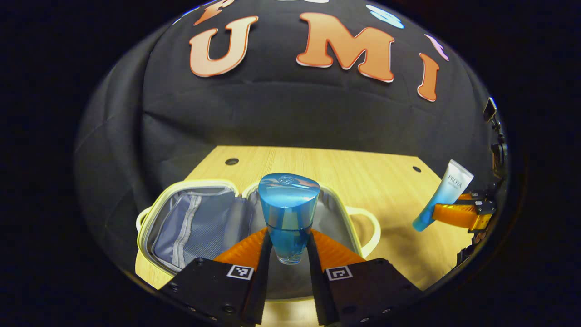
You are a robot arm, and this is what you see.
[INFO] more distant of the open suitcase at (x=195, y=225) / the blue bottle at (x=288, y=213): The open suitcase.
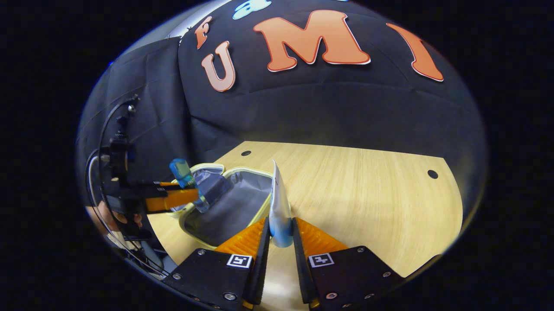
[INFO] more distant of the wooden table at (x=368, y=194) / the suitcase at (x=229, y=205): The suitcase.
